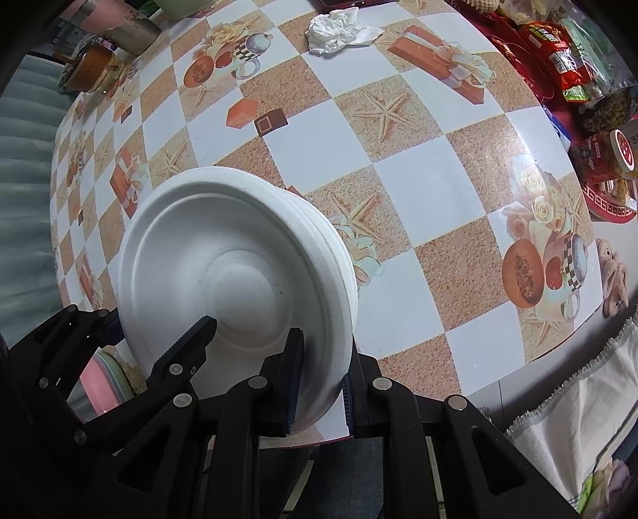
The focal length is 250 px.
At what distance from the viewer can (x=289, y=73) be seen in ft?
0.525

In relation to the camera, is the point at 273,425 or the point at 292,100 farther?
the point at 292,100

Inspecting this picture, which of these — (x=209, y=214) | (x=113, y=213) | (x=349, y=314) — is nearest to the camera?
(x=349, y=314)

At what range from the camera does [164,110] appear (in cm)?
19.0

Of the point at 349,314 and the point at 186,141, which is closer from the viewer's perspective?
the point at 349,314

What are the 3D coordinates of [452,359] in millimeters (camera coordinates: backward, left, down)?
(-157, -100, 67)

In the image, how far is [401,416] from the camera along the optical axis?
0.059 meters

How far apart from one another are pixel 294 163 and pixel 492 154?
14.9 centimetres

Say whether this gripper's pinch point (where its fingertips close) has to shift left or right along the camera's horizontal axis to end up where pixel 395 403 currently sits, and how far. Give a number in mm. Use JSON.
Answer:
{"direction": "right", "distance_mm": 22}

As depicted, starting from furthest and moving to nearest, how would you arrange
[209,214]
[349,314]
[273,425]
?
[209,214] → [349,314] → [273,425]

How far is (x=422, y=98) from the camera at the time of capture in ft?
0.459

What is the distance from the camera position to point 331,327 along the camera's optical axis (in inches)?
3.45

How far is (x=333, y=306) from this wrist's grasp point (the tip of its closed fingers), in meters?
0.049

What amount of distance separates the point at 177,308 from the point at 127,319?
0.034 metres

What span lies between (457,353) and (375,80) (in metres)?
0.217

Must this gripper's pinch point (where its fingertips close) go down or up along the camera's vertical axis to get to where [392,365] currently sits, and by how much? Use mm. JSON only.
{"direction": "down", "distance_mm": 34}

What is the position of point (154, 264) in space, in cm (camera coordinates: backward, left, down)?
(-11.8, 9.4, -0.3)

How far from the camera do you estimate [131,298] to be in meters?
0.110

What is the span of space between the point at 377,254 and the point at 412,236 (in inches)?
1.08

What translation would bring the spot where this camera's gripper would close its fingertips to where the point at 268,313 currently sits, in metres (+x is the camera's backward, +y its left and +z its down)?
(-0.009, 0.030, -0.012)

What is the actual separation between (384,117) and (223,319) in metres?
0.177

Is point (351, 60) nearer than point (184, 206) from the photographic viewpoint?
No

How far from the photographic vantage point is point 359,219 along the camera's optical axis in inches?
6.39

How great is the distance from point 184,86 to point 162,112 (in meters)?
0.038

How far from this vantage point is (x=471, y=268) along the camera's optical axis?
147mm

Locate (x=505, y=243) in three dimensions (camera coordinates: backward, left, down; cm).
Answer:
(-13.8, -13.2, -1.8)

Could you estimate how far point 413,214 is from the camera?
0.154 m
